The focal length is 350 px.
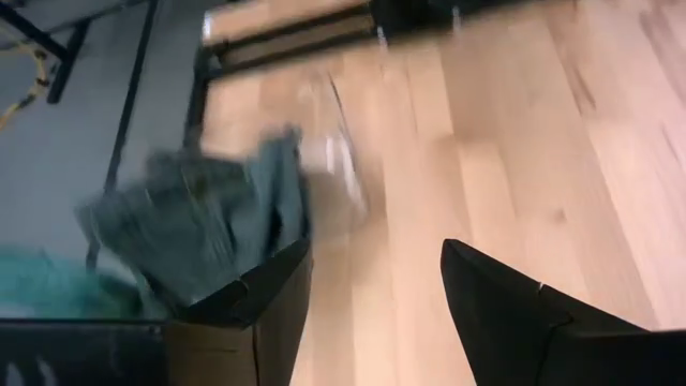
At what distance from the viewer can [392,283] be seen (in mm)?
396

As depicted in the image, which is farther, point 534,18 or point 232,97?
point 232,97

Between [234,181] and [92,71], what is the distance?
2.605 metres

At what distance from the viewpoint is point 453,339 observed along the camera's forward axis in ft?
1.167

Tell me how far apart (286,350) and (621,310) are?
37.6cm

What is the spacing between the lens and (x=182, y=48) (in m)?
2.076

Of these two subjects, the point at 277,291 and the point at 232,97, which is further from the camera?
the point at 232,97

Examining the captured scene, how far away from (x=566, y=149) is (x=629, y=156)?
0.061 metres

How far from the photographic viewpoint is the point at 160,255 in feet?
1.056

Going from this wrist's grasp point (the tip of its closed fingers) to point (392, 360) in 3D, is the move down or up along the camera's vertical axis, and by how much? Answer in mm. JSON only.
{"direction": "down", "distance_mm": 154}

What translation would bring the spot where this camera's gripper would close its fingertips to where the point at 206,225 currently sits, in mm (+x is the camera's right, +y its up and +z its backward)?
(-143, -9, -220)

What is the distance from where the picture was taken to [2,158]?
2.150 meters

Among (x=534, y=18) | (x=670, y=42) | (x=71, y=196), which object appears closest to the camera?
(x=670, y=42)

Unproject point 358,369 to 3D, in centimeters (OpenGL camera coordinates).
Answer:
(1.3, -18.5, -37.1)

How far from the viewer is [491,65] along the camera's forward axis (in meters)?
0.472

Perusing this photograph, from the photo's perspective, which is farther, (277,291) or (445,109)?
(445,109)

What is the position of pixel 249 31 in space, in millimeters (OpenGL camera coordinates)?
(-181, 308, -644)

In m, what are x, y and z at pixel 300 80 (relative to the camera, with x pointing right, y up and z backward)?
(-0.074, 0.188, -0.563)

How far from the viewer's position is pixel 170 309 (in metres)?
0.311

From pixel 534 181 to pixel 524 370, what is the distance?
0.378 m

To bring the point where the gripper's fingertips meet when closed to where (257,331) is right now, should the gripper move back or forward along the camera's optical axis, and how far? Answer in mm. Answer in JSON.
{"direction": "back", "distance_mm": 51}

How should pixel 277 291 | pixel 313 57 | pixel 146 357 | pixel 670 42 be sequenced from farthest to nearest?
pixel 313 57, pixel 670 42, pixel 277 291, pixel 146 357

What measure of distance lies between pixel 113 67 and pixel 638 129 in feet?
8.843

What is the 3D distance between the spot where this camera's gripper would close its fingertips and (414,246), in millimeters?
307

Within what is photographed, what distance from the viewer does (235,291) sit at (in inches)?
2.74

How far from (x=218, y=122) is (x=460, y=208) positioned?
16.37 inches

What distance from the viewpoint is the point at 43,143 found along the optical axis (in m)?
2.090
